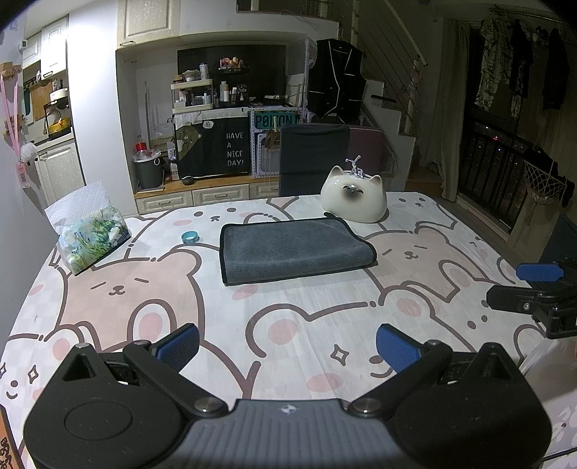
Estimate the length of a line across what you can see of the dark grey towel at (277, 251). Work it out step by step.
True size ≈ 30.1 cm
Edge pixels: (220, 255), (371, 245)
Size in pixels = √((371 − 220)² + (255 − 245)²) = 151 px
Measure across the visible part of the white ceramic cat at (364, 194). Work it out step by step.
True size ≈ 16.6 cm
Edge pixels: (327, 177), (386, 204)
Size in pixels = √((386 − 327)² + (204 − 177)²) = 65 px
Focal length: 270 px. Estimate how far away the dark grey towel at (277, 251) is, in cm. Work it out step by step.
Distance from the camera = focal length × true size ÷ size in pixels = 270 × 30.1 ÷ 151 = 53.8 cm
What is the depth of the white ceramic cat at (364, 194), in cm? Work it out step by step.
Distance from the camera = focal length × true size ÷ size in pixels = 270 × 16.6 ÷ 65 = 69.0 cm
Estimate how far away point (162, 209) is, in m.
2.097
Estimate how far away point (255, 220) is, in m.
0.646
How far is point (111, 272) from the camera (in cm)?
47.8
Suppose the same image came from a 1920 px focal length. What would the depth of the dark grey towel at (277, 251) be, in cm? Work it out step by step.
Distance from the camera = focal length × true size ÷ size in pixels = 1920 × 30.1 ÷ 151 = 382.7 cm
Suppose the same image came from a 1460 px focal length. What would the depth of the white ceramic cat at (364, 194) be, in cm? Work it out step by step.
Distance from the camera = focal length × true size ÷ size in pixels = 1460 × 16.6 ÷ 65 = 372.9 cm
